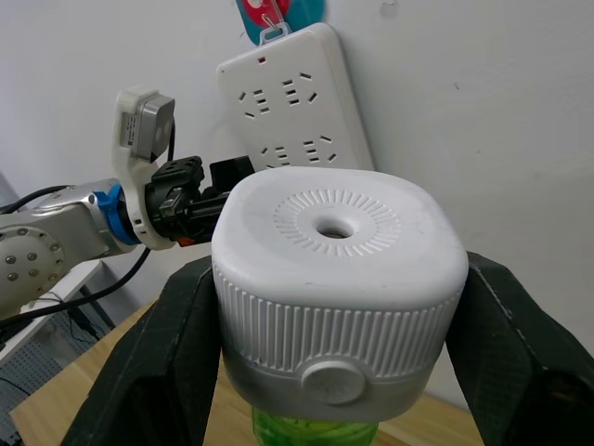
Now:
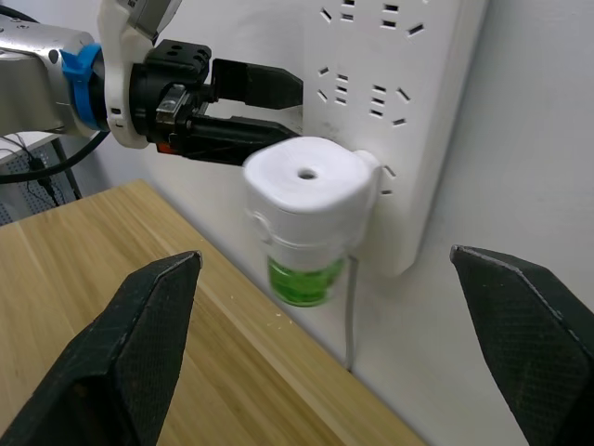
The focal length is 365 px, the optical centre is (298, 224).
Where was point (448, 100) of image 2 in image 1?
[351, 133]
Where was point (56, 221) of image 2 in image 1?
[104, 349]
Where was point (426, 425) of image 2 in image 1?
hidden
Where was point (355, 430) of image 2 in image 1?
[421, 433]
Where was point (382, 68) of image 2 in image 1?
[303, 129]
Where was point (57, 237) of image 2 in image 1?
hidden
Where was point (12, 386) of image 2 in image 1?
out of view
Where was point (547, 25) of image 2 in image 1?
[389, 66]
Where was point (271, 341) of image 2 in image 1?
hidden
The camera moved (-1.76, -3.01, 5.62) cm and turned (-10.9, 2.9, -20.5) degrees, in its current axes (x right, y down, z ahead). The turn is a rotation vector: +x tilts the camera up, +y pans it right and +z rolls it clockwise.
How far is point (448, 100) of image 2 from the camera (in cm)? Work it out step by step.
In image 1: (351, 133)
Lens distortion: small
Without the rotation = (351, 133) rotated by (10.9, -2.9, 20.5) degrees = (378, 80)
Parallax in x = 378 - 448 = -70 px
Pixels from centre = 378 - 298 = 80 px
Depth = (focal length * move right - pixels from centre * move ahead) / parallax = (365 * (-1.76) - 80 * 5.62) / (-70) = (-642.4 - 449.6) / (-70) = -1092 / (-70) = 15.6 cm
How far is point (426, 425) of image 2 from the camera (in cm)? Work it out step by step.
In image 1: hidden, so can't triangulate
Depth by eye: about 32.6 cm
